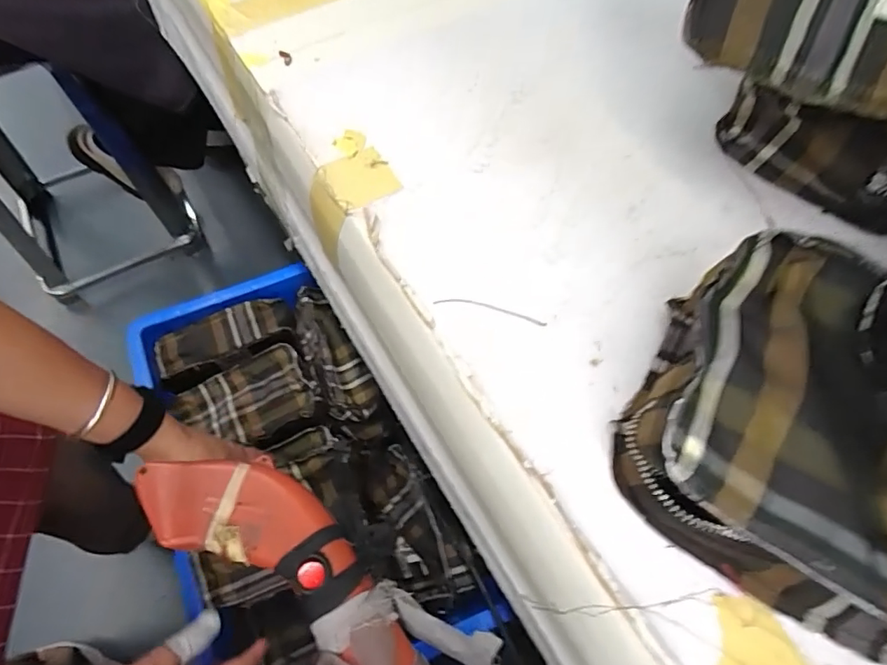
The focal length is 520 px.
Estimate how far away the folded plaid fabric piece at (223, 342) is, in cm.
71.2
